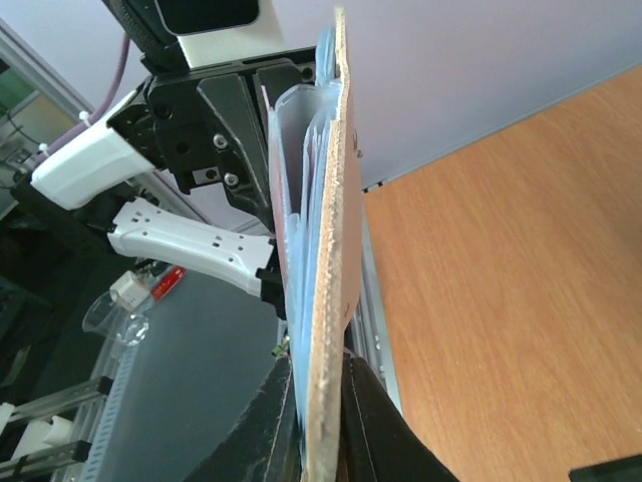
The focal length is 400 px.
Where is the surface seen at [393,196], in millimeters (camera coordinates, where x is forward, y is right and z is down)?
(671, 128, -71)

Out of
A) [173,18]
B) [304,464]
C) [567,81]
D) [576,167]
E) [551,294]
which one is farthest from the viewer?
[567,81]

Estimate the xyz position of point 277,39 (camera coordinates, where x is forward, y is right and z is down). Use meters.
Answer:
(0.196, -0.020, -0.099)

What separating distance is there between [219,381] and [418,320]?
0.322m

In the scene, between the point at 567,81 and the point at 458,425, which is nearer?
the point at 458,425

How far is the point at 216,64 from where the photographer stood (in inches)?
7.59

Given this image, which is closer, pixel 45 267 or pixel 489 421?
pixel 489 421

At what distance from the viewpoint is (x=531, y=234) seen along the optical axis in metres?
0.493

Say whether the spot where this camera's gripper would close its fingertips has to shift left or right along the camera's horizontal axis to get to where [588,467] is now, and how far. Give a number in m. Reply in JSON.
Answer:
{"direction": "right", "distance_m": 0.227}

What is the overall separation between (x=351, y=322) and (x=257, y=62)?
421 millimetres

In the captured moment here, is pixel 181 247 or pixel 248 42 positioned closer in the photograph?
pixel 248 42

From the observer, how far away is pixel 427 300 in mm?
511

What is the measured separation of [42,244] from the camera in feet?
13.480

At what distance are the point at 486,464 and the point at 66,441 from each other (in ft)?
2.367

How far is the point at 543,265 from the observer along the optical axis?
459 millimetres

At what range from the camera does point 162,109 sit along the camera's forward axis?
0.187 metres

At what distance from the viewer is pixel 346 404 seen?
6.9 centimetres

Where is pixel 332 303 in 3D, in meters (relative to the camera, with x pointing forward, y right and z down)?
(0.074, 0.003, 0.012)

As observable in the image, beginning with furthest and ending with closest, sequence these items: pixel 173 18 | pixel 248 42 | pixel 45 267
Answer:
pixel 45 267 > pixel 248 42 > pixel 173 18

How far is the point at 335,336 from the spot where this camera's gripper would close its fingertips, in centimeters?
2.9

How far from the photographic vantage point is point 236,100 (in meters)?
0.167

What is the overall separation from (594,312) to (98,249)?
1.833 feet

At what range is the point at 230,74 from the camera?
175 millimetres

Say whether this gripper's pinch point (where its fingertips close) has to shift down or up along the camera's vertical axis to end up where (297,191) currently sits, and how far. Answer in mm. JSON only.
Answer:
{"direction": "up", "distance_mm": 45}

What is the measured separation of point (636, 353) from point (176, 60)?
1.508ft

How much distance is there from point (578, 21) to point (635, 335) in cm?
48.0

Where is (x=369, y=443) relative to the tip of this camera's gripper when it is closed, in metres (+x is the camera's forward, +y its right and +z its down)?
(-0.039, 0.007, -0.005)
